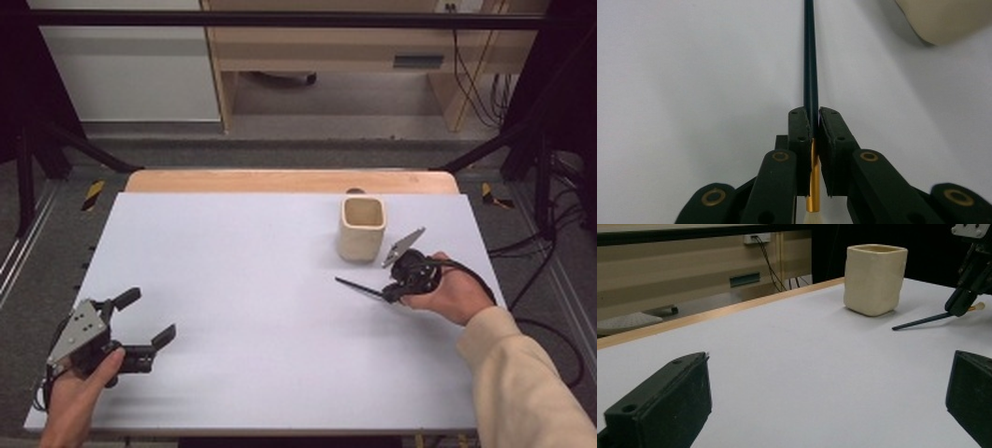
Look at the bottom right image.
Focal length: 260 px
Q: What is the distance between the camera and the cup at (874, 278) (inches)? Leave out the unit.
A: 16.0
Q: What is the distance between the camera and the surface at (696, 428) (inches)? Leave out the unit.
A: 3.3
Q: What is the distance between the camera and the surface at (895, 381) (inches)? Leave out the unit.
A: 11.0
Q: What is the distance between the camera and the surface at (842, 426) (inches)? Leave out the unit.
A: 8.7
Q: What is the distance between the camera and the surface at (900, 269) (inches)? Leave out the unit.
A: 16.7
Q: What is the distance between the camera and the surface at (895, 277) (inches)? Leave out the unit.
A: 16.6
